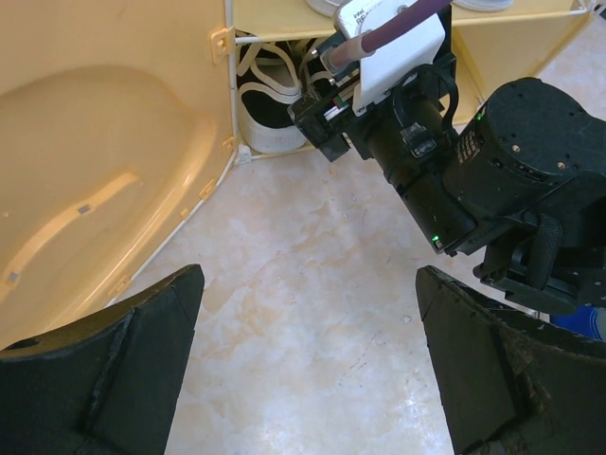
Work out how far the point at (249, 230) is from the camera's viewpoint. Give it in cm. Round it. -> 39 centimeters
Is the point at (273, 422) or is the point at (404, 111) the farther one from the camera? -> the point at (273, 422)
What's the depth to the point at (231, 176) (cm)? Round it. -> 41 centimeters
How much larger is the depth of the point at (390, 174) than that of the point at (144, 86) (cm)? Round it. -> 5 centimeters
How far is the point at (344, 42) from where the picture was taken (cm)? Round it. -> 20 centimeters
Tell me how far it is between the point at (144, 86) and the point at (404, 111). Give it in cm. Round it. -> 17 centimeters
